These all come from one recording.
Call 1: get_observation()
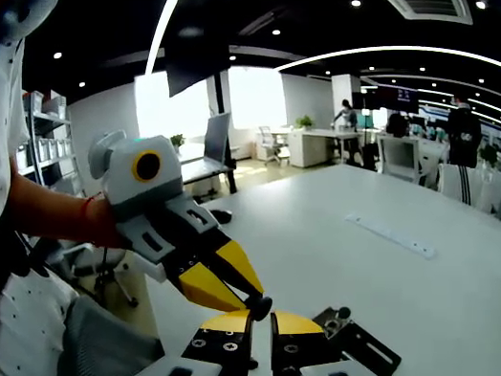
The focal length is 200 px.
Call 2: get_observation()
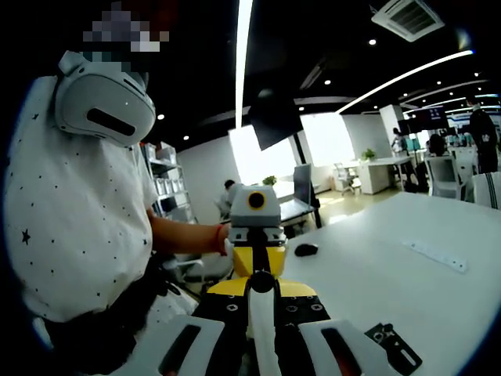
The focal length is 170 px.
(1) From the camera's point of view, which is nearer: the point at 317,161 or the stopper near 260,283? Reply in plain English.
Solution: The stopper near 260,283 is nearer the lens.
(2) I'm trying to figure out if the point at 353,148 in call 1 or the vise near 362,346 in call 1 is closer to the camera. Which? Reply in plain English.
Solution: Should be the vise near 362,346 in call 1.
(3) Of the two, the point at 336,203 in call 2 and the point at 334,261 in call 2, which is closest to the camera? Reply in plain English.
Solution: The point at 334,261 in call 2, it seems.
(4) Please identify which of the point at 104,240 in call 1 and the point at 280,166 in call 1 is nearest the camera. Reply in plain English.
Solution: Going with the point at 104,240 in call 1.
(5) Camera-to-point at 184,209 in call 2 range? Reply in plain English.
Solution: That's 287.6 centimeters.
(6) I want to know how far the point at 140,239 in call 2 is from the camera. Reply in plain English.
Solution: About 19.2 centimeters.
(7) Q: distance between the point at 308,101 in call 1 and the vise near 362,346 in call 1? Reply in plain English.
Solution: Best guess: 650.3 centimeters.
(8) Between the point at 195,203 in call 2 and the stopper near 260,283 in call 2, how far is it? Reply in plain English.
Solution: Just about 469.1 centimeters.
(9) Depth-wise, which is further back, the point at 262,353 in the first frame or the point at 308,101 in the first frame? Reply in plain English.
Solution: The point at 308,101 in the first frame.
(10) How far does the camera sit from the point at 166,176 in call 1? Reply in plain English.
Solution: It's roughly 17.0 centimeters from the lens.
